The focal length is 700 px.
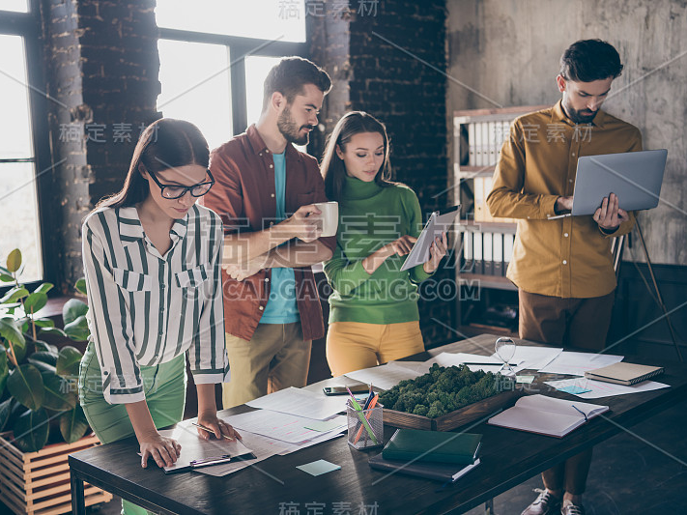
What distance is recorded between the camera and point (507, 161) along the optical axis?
2782mm

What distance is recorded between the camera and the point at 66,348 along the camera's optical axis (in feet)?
9.01

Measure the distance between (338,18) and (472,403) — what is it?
320 centimetres

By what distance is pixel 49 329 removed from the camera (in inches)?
112

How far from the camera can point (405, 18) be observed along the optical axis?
15.3 ft

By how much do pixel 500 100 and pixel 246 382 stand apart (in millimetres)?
3212

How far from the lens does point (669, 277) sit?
4.08 m

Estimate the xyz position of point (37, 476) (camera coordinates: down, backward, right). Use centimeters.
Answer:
(89, -282, -124)

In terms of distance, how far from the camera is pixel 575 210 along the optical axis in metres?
2.51

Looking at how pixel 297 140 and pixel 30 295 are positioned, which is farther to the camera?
pixel 30 295

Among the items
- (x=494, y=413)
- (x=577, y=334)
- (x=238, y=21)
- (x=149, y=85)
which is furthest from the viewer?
(x=238, y=21)

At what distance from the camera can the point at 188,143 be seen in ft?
5.21

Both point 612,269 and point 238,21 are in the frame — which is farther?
point 238,21

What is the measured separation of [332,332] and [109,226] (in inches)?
40.5

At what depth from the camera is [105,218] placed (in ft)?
5.16

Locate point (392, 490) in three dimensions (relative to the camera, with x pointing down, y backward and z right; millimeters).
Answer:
(448, -1352, 95)

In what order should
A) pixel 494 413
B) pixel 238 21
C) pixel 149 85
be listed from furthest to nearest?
pixel 238 21 → pixel 149 85 → pixel 494 413

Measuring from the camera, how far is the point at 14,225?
3317mm

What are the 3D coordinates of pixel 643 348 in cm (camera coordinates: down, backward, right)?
(54, -420, 177)

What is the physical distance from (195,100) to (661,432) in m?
3.01

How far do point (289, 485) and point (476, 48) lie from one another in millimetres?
4087

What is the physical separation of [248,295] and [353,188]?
567 millimetres

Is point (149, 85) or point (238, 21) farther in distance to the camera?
point (238, 21)
